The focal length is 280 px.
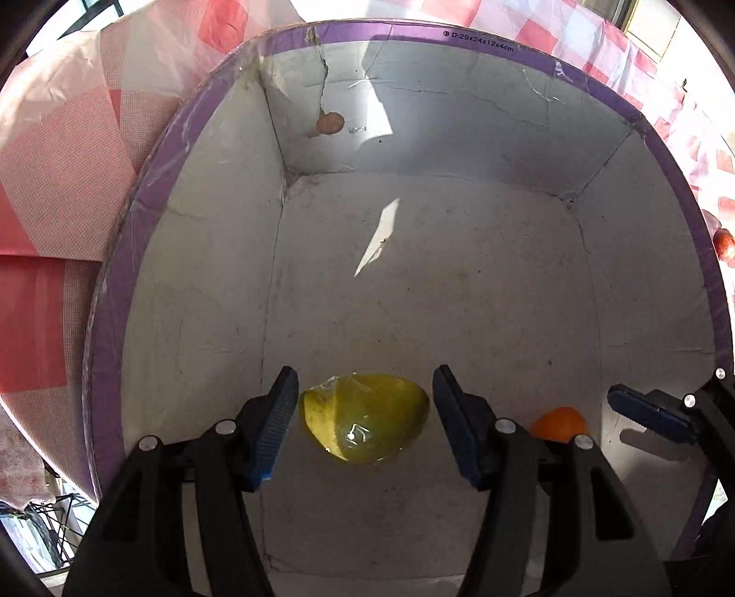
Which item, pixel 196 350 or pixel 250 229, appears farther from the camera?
pixel 250 229

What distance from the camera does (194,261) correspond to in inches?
3.58

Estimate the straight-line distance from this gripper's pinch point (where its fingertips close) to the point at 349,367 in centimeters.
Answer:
2.8

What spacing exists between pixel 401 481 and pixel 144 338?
0.146 meters

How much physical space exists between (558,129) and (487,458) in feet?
0.625

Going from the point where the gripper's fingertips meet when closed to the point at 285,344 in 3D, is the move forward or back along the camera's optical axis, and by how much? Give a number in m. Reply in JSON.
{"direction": "forward", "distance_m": 0.029}

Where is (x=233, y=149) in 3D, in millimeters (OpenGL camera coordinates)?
(-59, 68, -103)

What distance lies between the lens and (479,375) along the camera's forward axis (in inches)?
6.07

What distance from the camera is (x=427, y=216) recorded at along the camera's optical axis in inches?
7.09

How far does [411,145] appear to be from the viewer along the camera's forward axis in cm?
16.6

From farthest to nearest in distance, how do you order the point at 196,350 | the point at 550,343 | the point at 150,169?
1. the point at 550,343
2. the point at 196,350
3. the point at 150,169

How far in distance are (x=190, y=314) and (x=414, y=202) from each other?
152 mm

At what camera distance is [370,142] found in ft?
0.539

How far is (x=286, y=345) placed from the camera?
15.9 centimetres

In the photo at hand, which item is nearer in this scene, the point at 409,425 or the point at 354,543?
the point at 409,425

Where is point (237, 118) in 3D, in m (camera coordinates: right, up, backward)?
(-0.058, 0.083, -0.098)

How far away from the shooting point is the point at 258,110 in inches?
4.48

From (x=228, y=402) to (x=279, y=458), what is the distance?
52 millimetres

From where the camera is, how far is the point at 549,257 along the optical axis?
0.173 metres

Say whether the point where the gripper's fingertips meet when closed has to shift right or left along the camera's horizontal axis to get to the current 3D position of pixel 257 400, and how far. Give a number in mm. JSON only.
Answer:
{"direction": "left", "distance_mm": 38}

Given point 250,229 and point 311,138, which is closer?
point 250,229

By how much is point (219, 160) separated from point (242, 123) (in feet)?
0.088

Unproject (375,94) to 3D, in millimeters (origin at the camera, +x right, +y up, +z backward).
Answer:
(5, 118, -130)

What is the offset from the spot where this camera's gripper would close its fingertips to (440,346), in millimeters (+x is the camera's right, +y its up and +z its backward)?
(43, 9, -29)

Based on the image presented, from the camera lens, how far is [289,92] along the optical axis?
0.118 m

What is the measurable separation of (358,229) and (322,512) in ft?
0.583

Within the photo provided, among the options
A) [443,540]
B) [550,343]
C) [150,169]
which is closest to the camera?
[150,169]
